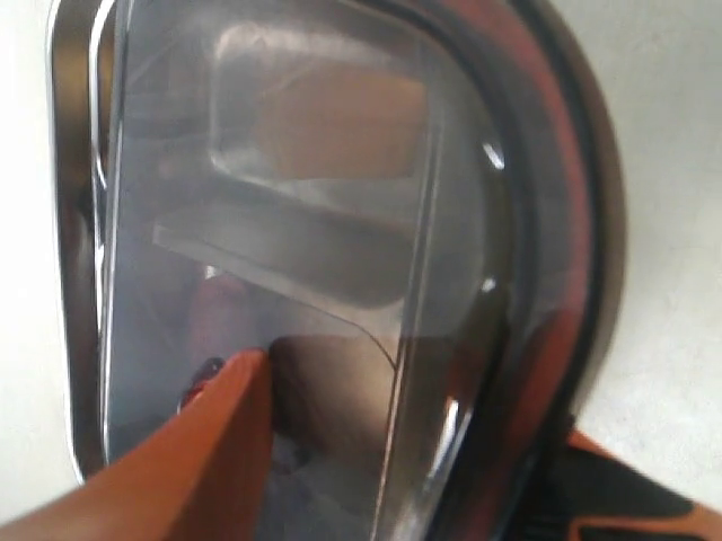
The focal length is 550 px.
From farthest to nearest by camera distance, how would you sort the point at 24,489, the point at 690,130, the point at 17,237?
the point at 24,489, the point at 17,237, the point at 690,130

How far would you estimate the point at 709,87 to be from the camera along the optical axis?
13.6cm

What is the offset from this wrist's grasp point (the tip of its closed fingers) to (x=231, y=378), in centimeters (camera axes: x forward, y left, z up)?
(-1.9, 2.5, 0.8)

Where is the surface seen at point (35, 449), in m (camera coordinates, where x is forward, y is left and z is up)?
(0.392, 0.226, -0.143)

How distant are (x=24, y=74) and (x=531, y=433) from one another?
328 mm

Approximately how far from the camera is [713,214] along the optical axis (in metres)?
0.141

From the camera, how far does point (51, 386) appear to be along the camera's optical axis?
0.360 m

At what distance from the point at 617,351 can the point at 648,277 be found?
0.077 feet

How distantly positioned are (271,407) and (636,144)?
11.4 centimetres

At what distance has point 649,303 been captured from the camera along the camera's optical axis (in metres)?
0.154

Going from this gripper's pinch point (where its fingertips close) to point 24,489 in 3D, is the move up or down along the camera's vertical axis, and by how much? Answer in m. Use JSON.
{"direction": "down", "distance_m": 0.152}

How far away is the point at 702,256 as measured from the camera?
14.4cm

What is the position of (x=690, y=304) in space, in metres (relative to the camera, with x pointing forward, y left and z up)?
(0.148, -0.088, -0.016)

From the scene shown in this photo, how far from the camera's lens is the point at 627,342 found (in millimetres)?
159

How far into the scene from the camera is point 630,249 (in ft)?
0.504

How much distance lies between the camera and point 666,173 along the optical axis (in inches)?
5.71

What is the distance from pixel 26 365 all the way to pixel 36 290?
0.064 metres

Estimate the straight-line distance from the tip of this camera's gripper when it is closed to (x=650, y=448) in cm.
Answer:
9.6

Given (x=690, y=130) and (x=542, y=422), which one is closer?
(x=542, y=422)

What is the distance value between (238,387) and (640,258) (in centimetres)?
11.4

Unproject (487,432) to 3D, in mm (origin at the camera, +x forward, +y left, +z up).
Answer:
(98, -23, -33)

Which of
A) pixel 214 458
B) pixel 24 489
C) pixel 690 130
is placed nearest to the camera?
pixel 214 458

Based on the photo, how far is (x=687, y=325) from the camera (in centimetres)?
15.0

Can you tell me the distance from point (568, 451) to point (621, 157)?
0.321ft

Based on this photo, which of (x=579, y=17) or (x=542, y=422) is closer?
(x=542, y=422)

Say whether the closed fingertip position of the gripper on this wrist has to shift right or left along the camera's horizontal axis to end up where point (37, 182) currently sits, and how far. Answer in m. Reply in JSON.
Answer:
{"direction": "left", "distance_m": 0.185}
